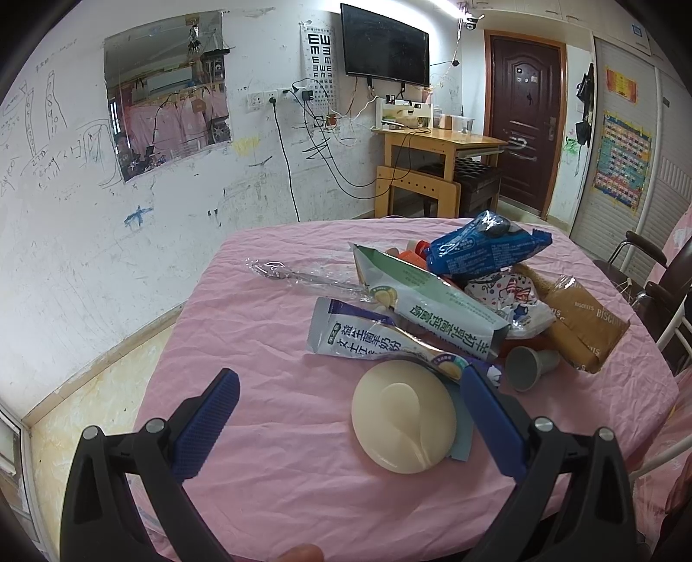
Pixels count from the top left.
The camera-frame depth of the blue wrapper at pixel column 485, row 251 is 20 centimeters.
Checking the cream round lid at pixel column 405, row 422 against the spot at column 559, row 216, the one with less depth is the cream round lid at pixel column 405, row 422.
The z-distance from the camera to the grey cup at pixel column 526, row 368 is 16 centimeters.
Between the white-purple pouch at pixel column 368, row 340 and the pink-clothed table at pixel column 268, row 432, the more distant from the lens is the white-purple pouch.
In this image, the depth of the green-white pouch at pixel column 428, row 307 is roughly 17 centimeters.
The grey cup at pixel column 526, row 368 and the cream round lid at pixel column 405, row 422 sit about 10 centimeters from each other.
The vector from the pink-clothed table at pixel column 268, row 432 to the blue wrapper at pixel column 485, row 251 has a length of 22 centimeters.
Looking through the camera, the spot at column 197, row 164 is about 101 centimeters away.
